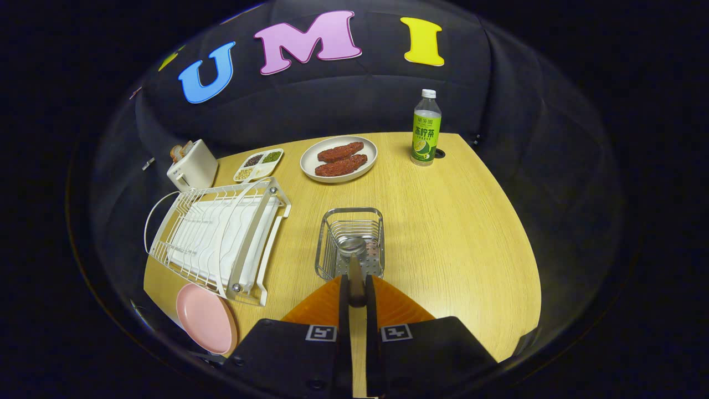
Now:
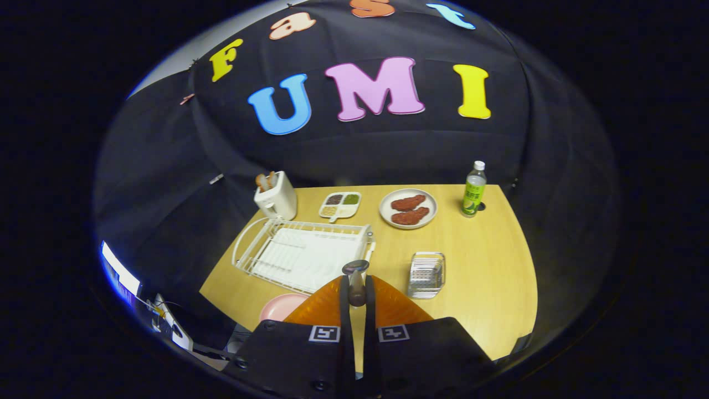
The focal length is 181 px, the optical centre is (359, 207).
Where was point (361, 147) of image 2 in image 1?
[286, 99]
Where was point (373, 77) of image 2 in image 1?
[304, 30]
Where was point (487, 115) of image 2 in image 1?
[440, 63]
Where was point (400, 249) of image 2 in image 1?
[325, 209]
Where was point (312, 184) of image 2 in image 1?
[236, 150]
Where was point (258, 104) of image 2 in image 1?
[186, 78]
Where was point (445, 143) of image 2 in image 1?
[388, 88]
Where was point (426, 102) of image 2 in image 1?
[363, 47]
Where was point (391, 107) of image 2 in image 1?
[321, 54]
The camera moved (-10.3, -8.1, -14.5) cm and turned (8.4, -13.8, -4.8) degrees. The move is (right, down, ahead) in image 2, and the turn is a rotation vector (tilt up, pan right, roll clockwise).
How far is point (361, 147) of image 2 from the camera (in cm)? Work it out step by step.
Same point in image 1: (286, 99)
Lens distortion: too large to triangulate
Depth ≈ 76.5 cm
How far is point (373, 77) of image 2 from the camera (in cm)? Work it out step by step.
Same point in image 1: (304, 30)
Lens distortion: too large to triangulate
Depth ≈ 52.4 cm
